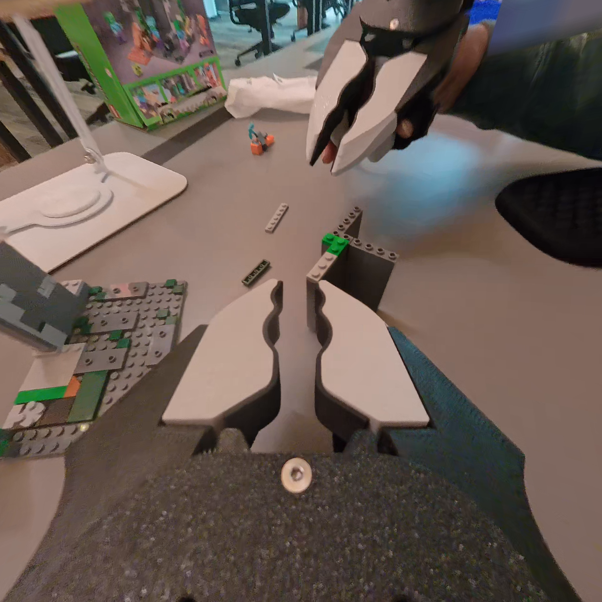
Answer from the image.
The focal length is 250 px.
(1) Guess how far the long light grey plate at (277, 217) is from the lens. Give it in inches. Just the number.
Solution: 10.9
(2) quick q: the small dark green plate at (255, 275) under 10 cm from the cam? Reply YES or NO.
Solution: NO.
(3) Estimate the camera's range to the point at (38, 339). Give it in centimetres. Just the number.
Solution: 17.2
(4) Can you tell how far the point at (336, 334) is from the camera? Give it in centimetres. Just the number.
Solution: 9.1
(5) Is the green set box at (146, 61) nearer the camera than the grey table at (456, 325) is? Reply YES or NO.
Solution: NO.
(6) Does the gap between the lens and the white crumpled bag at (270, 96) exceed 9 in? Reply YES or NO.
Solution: YES.
